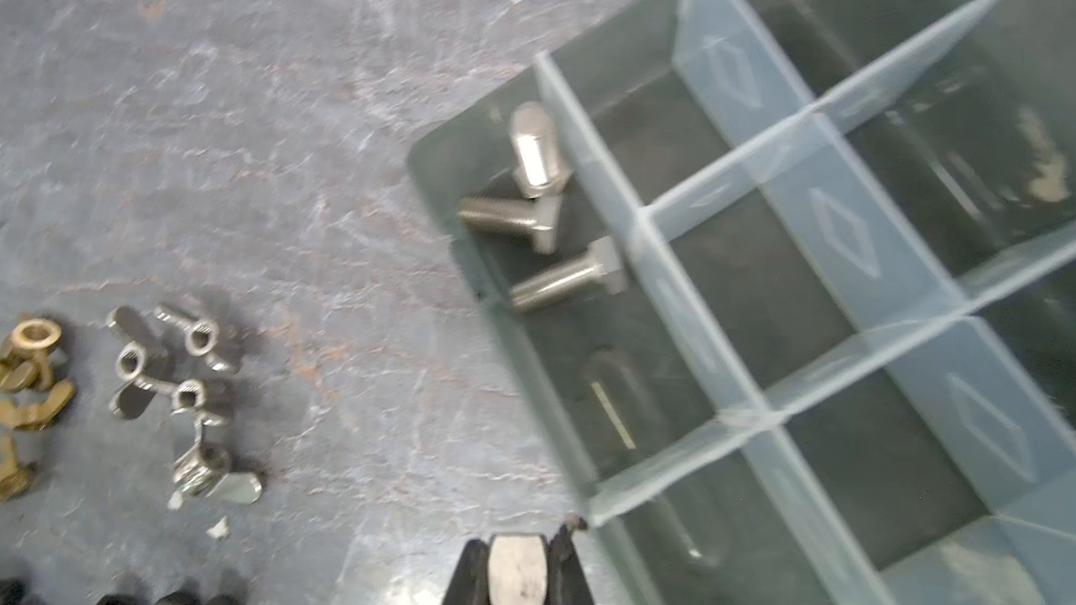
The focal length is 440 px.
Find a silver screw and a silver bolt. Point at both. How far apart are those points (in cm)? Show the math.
Silver screw: at (541, 175), depth ≈ 18.7 cm
Silver bolt: at (597, 267), depth ≈ 18.6 cm
Gap across the image ≈ 4.4 cm
Depth gap = 18.7 − 18.6 = 0.1 cm
Total distance = √(gap across the image² + depth gap²) = √(4.4² + 0.1²) = 4.4 cm
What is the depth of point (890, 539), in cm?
16.9
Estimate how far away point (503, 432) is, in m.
0.203
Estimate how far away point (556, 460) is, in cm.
18.3
